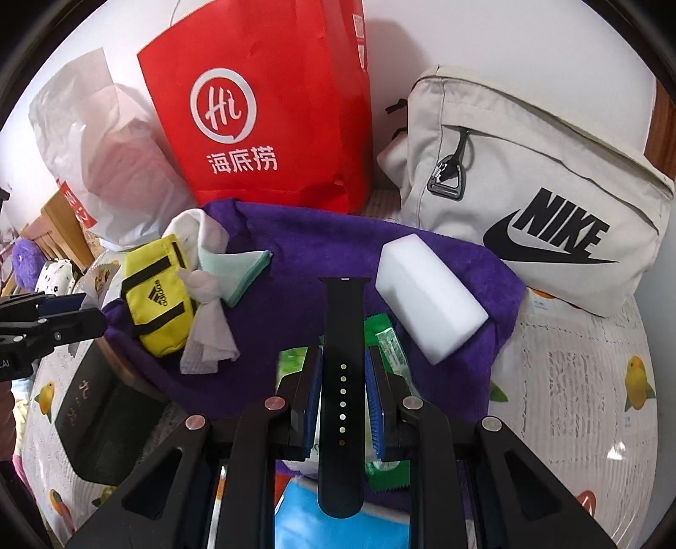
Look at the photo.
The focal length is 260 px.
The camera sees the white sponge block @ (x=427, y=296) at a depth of 15.3 cm.
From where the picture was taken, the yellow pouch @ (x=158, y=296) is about 19.6 cm away.
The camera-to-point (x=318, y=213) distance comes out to 24.8 cm.
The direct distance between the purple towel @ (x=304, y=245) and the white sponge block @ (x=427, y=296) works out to 14.9 cm.
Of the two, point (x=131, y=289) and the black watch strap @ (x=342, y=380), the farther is point (x=131, y=289).
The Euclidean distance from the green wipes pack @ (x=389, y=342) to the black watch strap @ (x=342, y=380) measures 7.4 cm.
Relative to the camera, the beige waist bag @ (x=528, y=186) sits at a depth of 15.5 cm.
